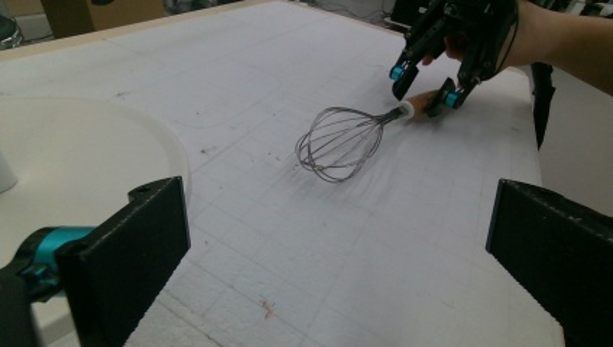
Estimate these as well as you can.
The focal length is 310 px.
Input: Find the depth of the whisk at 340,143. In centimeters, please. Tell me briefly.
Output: The camera sees the whisk at 340,143 at a depth of 28.9 cm.
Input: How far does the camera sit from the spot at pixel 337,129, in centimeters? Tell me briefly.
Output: The distance between the lens and the spot at pixel 337,129 is 30.7 cm.
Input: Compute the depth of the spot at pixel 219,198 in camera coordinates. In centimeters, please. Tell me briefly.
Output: The camera sees the spot at pixel 219,198 at a depth of 21.5 cm.
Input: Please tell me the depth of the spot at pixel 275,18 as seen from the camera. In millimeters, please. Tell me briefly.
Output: From the lens, the spot at pixel 275,18 is about 564 mm away.
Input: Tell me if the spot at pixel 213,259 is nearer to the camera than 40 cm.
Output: yes
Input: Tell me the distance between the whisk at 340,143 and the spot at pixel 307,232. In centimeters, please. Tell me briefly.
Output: The distance of the whisk at 340,143 from the spot at pixel 307,232 is about 11.1 cm.
